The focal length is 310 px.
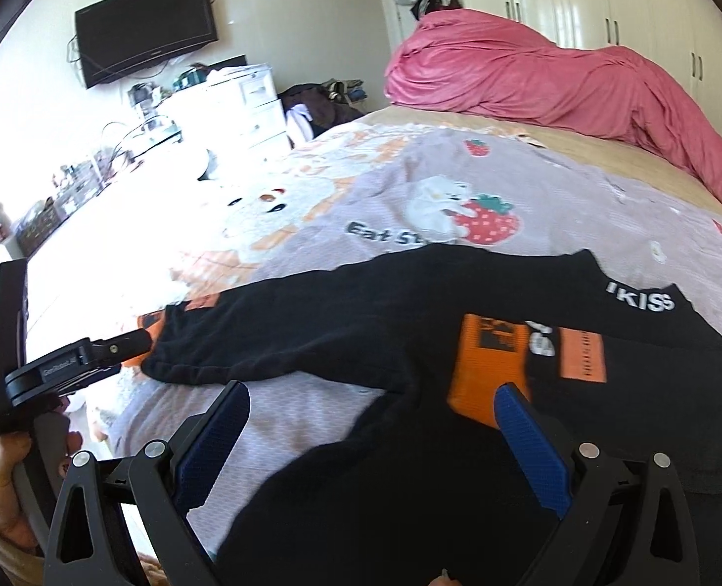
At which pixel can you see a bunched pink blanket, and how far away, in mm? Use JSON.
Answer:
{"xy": [572, 81], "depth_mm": 614}

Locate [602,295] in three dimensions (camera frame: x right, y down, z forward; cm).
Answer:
(23.2, 0.1, 22.6)

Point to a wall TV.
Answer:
(147, 26)

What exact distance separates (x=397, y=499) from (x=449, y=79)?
119.9 centimetres

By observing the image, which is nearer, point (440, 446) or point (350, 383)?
point (440, 446)

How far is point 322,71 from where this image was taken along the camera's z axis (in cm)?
186.3

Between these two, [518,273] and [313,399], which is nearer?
[313,399]

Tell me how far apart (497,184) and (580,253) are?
204 millimetres

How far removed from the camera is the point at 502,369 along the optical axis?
0.19m

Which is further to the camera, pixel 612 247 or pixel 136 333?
pixel 612 247

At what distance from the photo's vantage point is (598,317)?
0.21 meters

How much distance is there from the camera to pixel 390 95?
1125 millimetres

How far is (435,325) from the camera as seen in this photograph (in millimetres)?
225

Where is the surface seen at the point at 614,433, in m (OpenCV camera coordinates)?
(0.174, 0.096, 0.137)

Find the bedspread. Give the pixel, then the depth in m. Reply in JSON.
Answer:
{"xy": [548, 199], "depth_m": 0.367}

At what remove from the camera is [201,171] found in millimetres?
1131

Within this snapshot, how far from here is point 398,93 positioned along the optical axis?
108.4cm

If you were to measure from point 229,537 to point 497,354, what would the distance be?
216mm

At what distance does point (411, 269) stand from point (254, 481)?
21.9 centimetres

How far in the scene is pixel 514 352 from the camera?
7.82 inches
